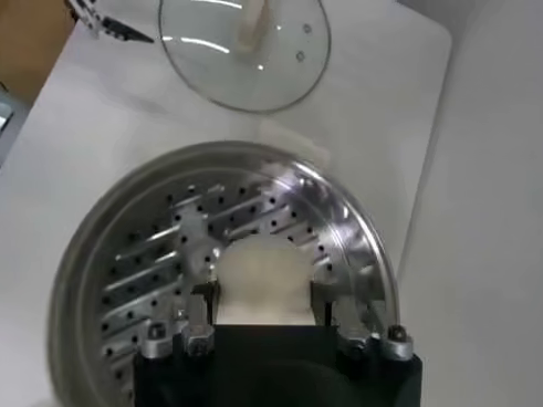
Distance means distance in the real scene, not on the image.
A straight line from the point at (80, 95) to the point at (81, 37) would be 0.096 meters long.
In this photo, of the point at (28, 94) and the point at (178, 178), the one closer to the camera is the point at (178, 178).
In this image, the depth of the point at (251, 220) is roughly 0.393 meters.
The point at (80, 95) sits 0.515 meters from the camera.
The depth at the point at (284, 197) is 0.401 meters.
